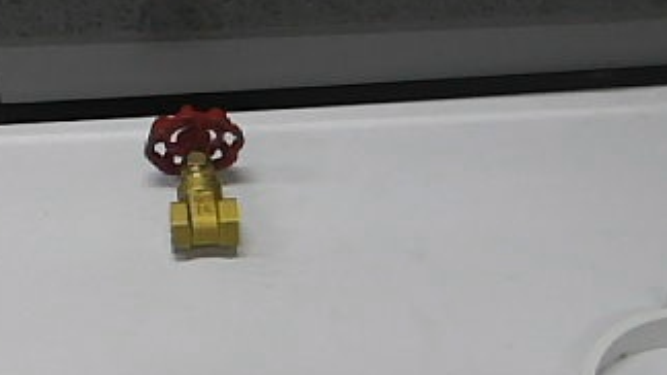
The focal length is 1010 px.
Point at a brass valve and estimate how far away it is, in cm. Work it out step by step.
Location: (194, 143)
Edges: (189, 253), (197, 111)
Apparent size = sqrt((197 - 189)**2 + (253 - 111)**2) = 142 px
True size ~ 7.4 cm
Depth = focal length * true size / apparent size = 1010 * 7.4 / 142 = 52.6 cm
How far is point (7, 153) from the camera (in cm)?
56.4
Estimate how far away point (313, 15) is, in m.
0.557
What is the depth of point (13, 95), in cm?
58.1
